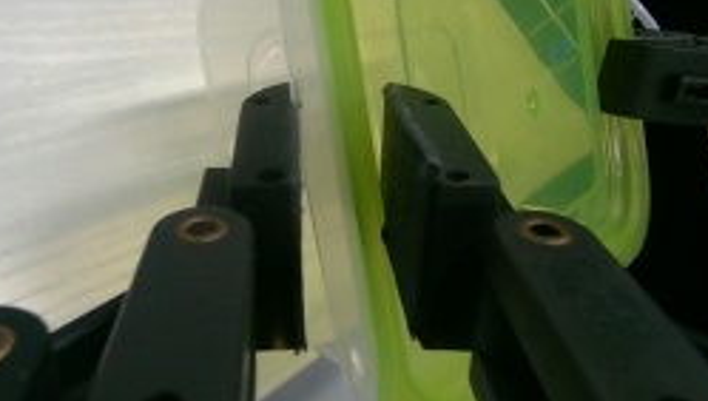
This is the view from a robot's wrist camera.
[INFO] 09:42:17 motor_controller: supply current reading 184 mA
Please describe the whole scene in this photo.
Two black gripper jaws reach up from the bottom of the view, on either side of the edge of some translucent plastic. The plastic on the right is bright yellow-green, while the left side shows a pale, whitish surface. There are dark areas on the right side of the view.
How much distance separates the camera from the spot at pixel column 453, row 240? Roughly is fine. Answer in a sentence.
As far as I can tell, the spot at pixel column 453, row 240 is 0.08 metres from the camera.
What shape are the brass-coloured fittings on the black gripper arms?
Round, like rings
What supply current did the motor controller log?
The motor controller logged a supply current of 184 mA.
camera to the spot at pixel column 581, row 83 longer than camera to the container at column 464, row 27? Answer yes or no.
yes
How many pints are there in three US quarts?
There are six US pints in three US quarts.
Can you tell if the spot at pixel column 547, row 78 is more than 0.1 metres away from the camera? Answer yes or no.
yes
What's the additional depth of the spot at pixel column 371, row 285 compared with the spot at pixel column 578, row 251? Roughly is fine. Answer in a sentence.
The distance from the camera to the spot at pixel column 371, row 285 minus the distance to the spot at pixel column 578, row 251 comes out to 0.04 metres.
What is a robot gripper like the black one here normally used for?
It is normally used for grasping, holding and moving objects.
